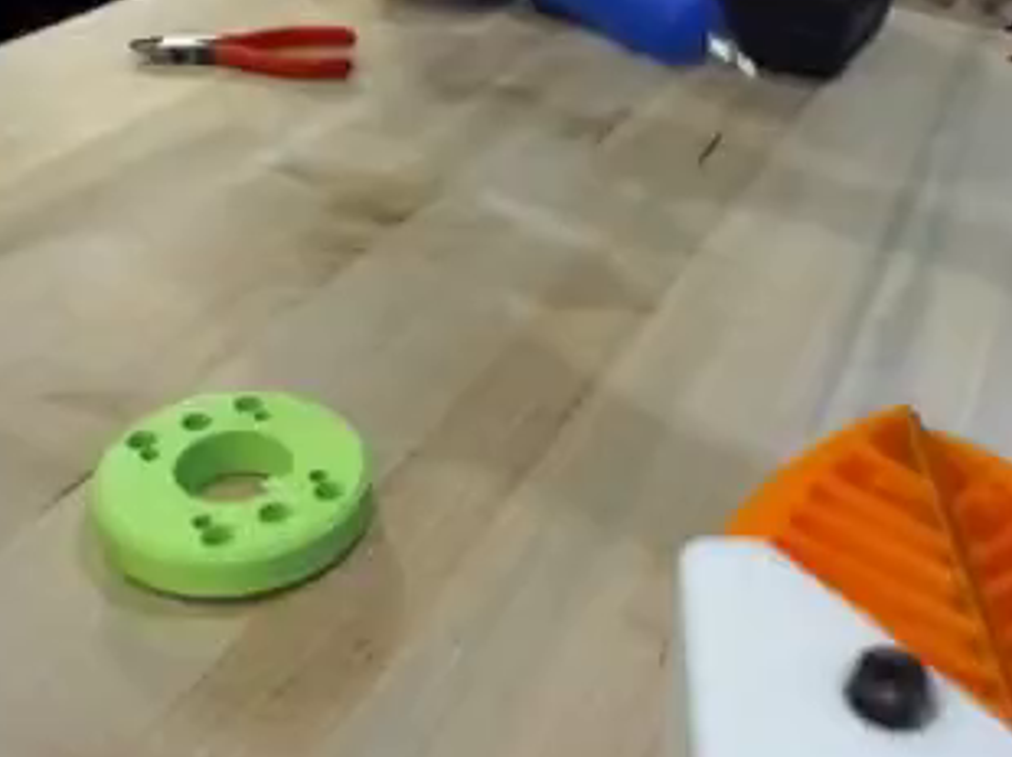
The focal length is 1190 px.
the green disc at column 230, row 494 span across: 8.5 centimeters
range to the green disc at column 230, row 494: 40.7 centimeters
